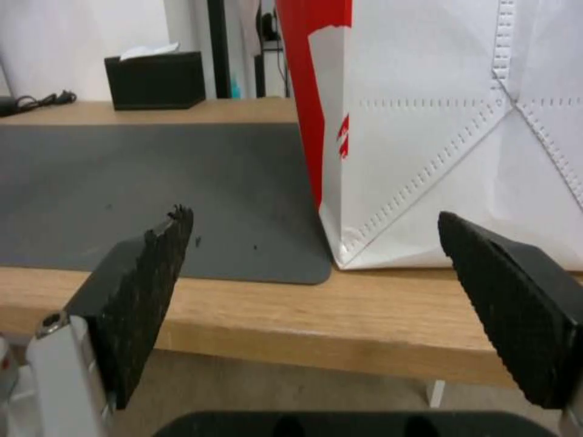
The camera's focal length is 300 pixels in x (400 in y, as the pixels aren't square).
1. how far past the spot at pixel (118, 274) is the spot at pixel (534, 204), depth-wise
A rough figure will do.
140 mm.
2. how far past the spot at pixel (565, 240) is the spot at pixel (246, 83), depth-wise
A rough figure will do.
1184 mm.
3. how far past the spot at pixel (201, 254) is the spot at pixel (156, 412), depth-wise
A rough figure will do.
789 mm.
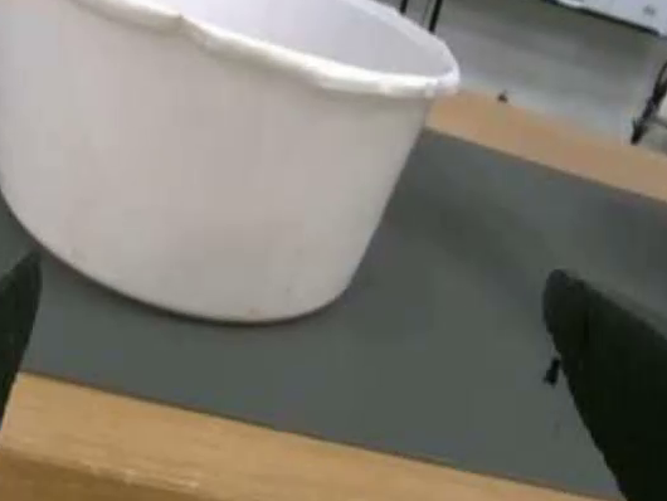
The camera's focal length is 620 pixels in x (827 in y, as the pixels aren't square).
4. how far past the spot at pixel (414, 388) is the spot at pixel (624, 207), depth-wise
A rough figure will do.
353 mm.
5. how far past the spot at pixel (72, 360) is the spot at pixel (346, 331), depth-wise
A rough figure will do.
77 mm.
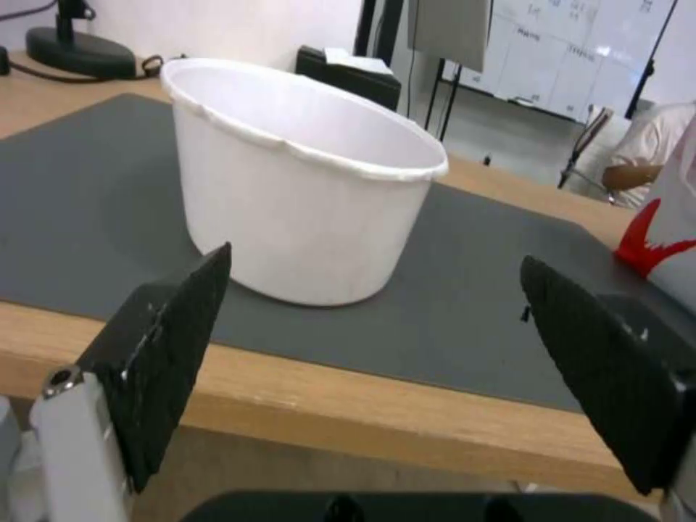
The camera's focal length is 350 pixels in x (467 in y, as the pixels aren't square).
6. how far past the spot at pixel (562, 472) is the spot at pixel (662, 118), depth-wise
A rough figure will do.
1428 mm.
